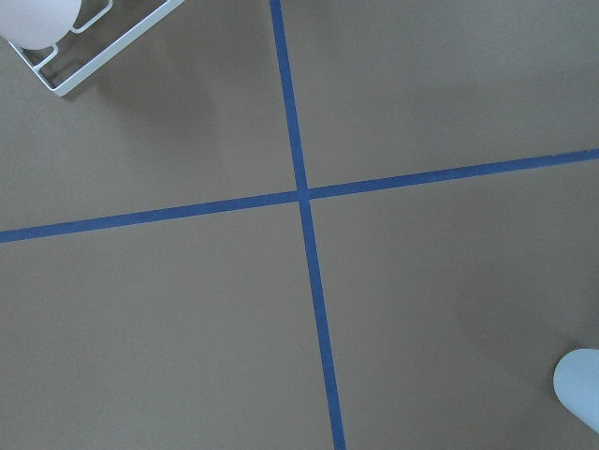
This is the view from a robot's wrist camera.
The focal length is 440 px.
Give me the range from the camera to pixel (61, 217).
A. 7.2 inches B. 22.3 inches C. 10.5 inches D. 15.3 inches
D
What is the distance between the camera and pixel (238, 172)?
A. 15.5 inches B. 25.5 inches
A
In this picture, how far from the camera is pixel (314, 263)?
A. 15.4 inches B. 7.1 inches C. 1.5 inches D. 3.3 inches
A
How far does the camera sit from pixel (290, 404)?
A. 7.1 inches B. 15.1 inches C. 3.4 inches
B
What distance separates pixel (263, 129) from the camera?
A. 15.7 inches B. 8.3 inches
A
